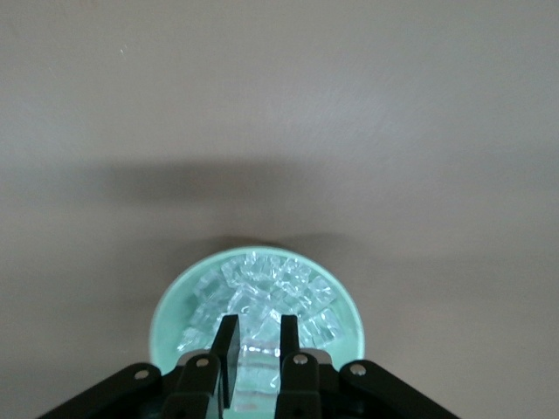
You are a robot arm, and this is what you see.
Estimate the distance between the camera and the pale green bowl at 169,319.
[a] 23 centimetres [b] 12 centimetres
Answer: [a] 23 centimetres
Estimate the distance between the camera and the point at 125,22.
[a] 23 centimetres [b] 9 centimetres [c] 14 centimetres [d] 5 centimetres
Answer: [a] 23 centimetres
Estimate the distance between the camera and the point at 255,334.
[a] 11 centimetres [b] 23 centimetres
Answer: [b] 23 centimetres
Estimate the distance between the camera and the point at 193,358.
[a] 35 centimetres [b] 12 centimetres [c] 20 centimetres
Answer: [b] 12 centimetres
